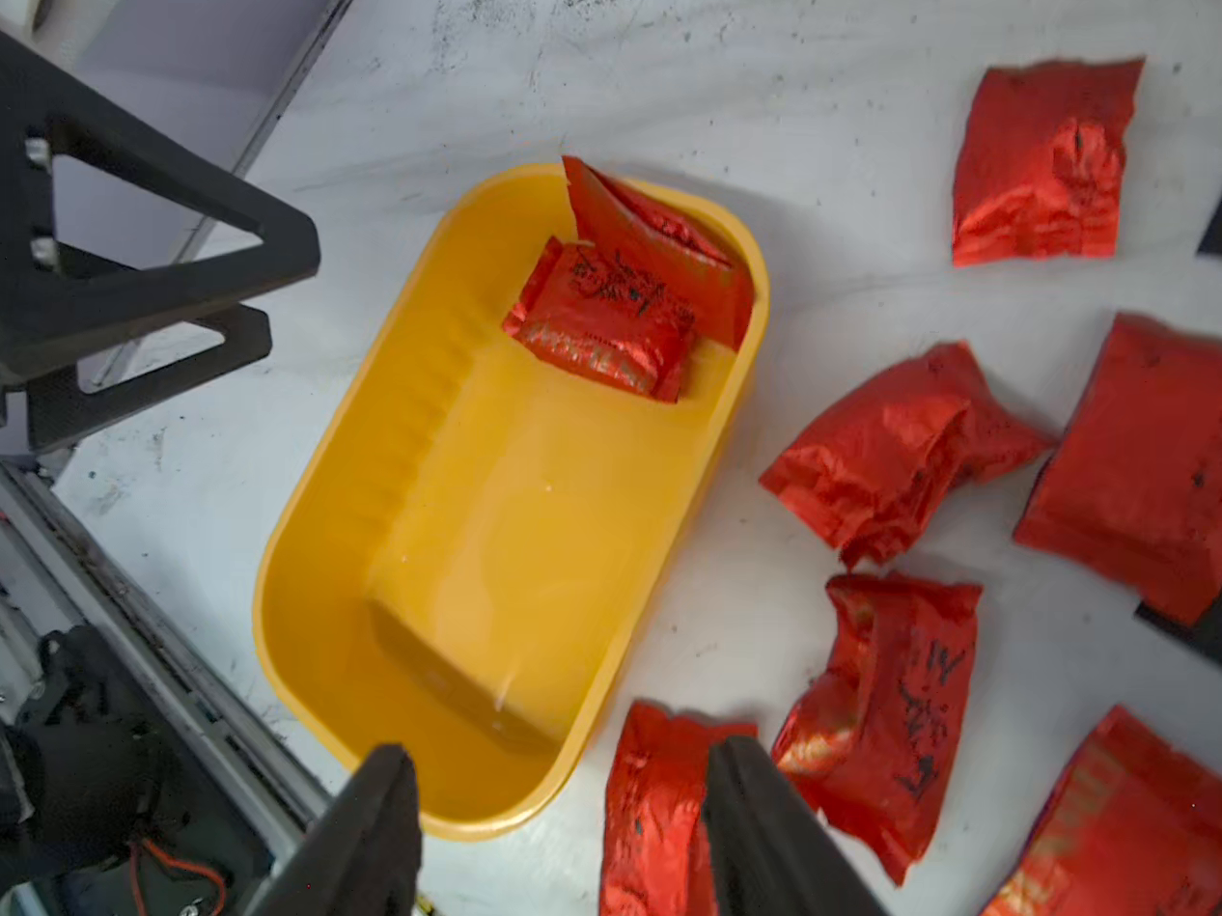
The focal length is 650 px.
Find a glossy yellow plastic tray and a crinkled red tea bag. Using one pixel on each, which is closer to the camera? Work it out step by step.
Glossy yellow plastic tray: pixel (502, 487), depth ≈ 32.6 cm
Crinkled red tea bag: pixel (1048, 114), depth ≈ 25.5 cm
Comparison: 25.5 < 32.6
Closer to the camera: crinkled red tea bag
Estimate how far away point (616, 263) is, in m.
0.303
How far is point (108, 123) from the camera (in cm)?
14.8
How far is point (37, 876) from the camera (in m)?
0.290
